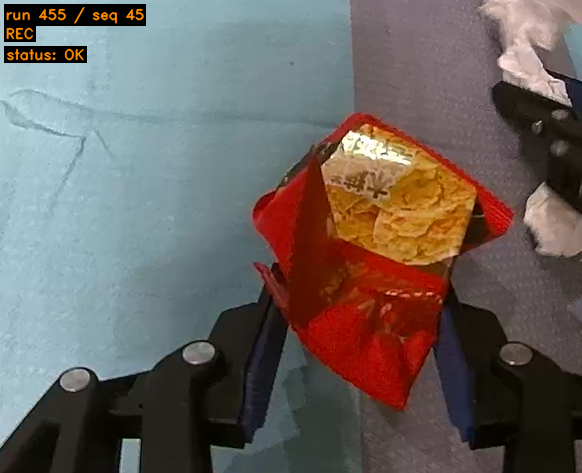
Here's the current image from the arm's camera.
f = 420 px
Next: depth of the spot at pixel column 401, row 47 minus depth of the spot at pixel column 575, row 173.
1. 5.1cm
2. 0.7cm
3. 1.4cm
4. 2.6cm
1. 5.1cm

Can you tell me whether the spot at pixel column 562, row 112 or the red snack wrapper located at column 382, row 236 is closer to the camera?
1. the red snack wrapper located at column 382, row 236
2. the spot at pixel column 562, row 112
1. the red snack wrapper located at column 382, row 236

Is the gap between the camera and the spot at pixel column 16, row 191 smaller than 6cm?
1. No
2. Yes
1. No

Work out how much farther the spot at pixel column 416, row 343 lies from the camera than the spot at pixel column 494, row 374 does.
2.3cm

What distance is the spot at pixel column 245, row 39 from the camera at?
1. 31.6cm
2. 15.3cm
2. 15.3cm

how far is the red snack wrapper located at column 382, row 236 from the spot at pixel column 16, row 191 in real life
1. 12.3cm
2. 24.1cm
1. 12.3cm

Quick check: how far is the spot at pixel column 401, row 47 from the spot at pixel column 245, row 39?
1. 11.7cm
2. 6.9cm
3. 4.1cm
2. 6.9cm

